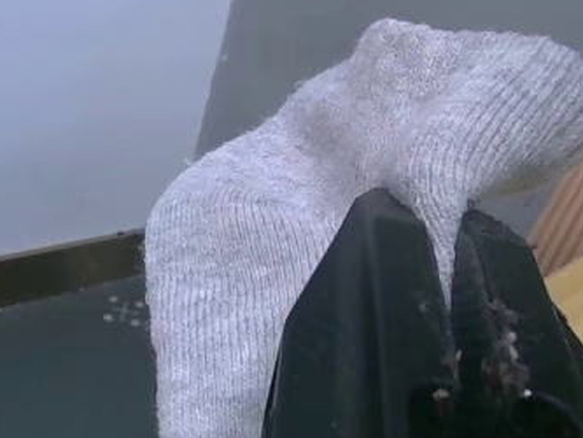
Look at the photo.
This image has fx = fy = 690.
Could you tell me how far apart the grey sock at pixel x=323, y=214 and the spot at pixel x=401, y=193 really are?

3.1 cm

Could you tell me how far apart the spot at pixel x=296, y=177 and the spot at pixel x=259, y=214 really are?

1.2 cm

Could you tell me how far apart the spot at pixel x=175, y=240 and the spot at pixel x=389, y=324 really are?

5.6 cm

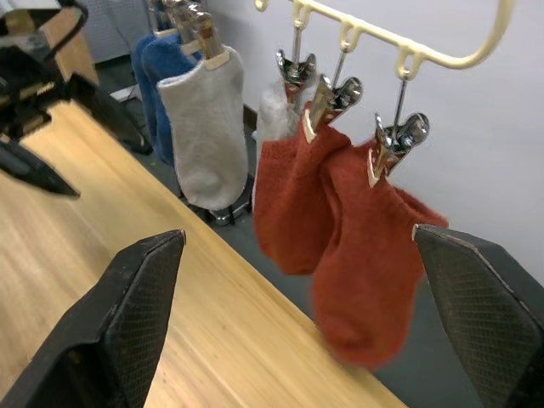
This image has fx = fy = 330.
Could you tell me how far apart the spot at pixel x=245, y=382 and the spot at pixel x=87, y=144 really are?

37.9 cm

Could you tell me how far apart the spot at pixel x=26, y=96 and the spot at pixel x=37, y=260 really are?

18.4 cm

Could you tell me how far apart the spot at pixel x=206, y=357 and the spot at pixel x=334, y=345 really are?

11.6 cm

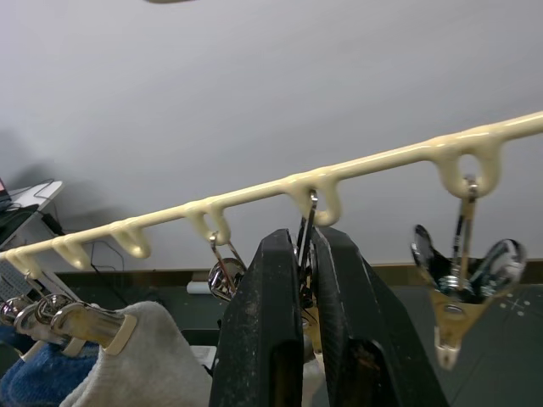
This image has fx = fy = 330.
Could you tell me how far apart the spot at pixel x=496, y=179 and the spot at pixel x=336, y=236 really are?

5.8 cm

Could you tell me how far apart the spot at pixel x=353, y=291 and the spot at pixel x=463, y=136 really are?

6.3 cm

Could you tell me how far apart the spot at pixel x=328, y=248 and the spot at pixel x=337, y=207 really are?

2.8 cm

